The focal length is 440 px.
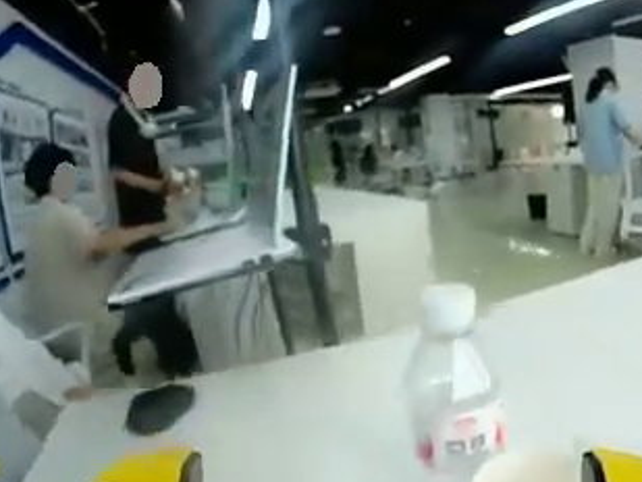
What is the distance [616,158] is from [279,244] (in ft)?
10.503

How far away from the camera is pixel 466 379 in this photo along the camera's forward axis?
0.227m

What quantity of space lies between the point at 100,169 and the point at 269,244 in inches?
173.50

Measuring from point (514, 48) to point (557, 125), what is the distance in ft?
3.918

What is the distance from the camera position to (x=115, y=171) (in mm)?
2376

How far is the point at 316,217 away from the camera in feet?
2.405

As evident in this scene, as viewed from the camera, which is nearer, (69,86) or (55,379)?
(55,379)

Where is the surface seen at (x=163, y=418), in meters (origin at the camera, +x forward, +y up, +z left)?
(0.451, -0.198, 0.186)

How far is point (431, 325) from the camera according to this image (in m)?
0.237

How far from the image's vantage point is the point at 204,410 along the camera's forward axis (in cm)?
48.7

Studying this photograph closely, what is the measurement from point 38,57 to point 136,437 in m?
3.637

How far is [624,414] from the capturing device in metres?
0.313

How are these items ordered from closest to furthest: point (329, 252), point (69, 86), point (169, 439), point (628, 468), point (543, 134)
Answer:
1. point (628, 468)
2. point (169, 439)
3. point (329, 252)
4. point (69, 86)
5. point (543, 134)

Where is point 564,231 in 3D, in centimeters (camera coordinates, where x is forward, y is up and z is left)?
(388.1, 11.1, -239.1)

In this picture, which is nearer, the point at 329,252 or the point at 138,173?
the point at 329,252

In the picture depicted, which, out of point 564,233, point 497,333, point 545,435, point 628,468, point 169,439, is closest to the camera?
point 628,468

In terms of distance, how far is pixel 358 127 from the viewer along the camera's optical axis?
500.9cm

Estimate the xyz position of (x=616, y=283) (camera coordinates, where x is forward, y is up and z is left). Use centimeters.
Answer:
(61.9, -6.9, -49.4)

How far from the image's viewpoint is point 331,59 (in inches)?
193.88

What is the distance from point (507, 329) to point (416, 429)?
0.365 meters

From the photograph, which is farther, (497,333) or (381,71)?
(381,71)

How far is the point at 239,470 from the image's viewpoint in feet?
1.199

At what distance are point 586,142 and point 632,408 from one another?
10.939ft
